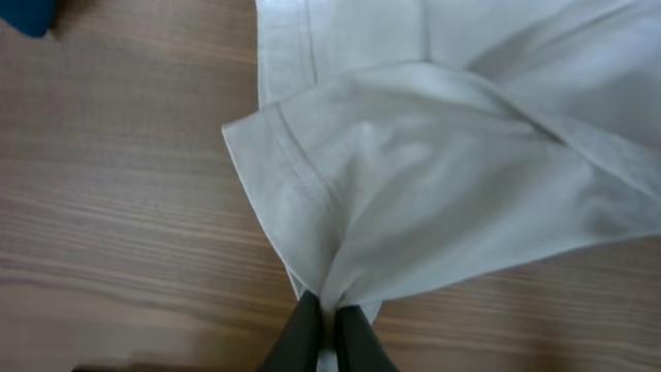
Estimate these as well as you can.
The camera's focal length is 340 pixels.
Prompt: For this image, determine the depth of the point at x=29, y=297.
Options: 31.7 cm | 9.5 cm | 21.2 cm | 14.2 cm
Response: 31.7 cm

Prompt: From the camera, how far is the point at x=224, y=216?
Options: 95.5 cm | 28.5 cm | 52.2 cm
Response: 28.5 cm

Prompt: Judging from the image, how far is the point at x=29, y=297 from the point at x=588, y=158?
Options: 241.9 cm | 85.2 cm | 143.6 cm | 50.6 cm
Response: 50.6 cm

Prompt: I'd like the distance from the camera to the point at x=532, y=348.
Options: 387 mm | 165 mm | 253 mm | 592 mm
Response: 387 mm

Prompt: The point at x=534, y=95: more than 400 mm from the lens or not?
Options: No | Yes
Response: No

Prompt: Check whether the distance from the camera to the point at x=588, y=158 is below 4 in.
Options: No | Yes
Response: No

